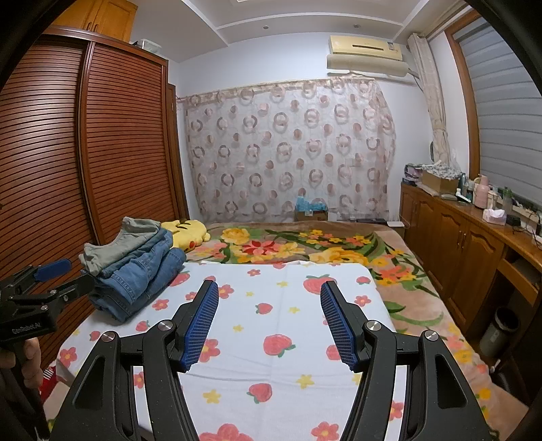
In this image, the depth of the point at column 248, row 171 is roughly 7 feet.
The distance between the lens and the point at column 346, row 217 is 7 feet.
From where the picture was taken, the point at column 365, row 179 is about 7 feet away.
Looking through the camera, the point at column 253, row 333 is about 1 foot away.
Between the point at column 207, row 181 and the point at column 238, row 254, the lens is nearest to the point at column 238, row 254.
